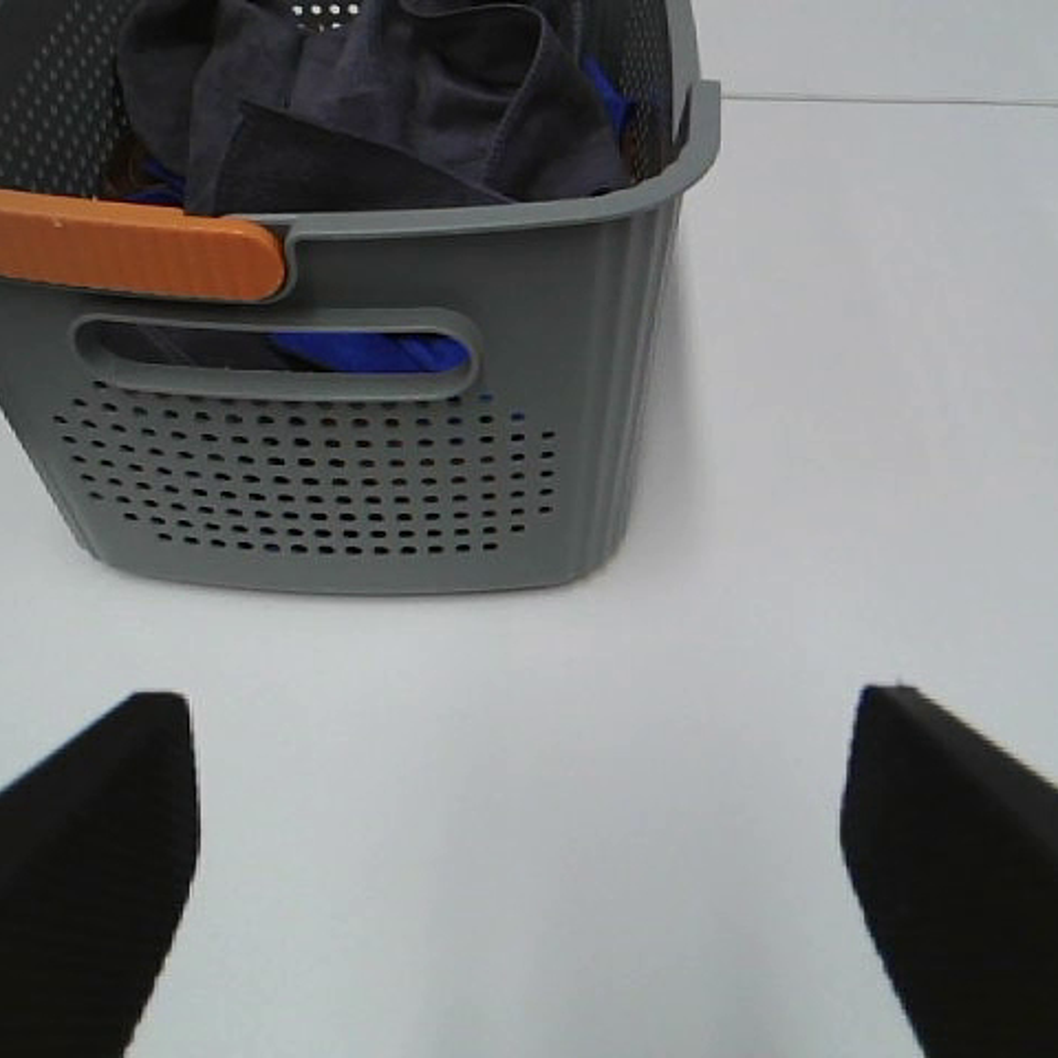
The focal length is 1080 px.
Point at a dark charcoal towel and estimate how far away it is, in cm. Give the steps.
Position in the image: (373, 100)
Opposite edges: (126, 108), (607, 108)
Size in pixels = 607 - 126 = 481 px
Real size ≈ 22.3 cm
Distance from the camera = focal length * real size / size in pixels = 1080 * 22.3 / 481 = 50.1 cm
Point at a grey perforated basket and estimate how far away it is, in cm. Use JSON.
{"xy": [351, 472], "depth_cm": 36.9}
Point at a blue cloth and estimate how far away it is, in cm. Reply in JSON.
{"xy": [373, 351], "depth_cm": 43.7}
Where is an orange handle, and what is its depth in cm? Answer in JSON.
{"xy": [29, 221], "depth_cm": 28.6}
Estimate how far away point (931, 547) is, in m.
0.457
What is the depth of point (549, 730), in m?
0.399
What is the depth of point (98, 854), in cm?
9.4
